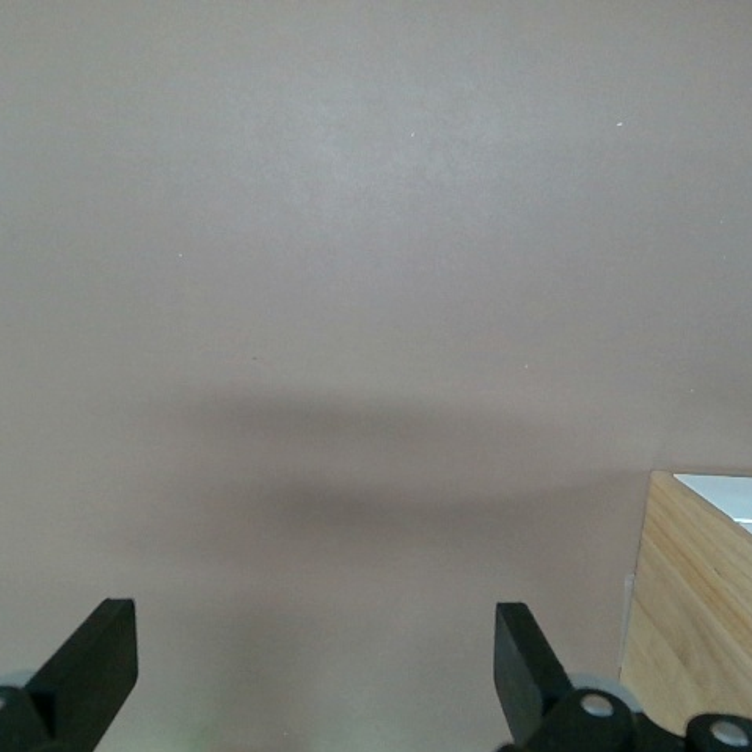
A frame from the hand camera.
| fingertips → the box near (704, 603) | 40.4 centimetres |
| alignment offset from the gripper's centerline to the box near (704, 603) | right by 26.8 centimetres and down by 12.6 centimetres |
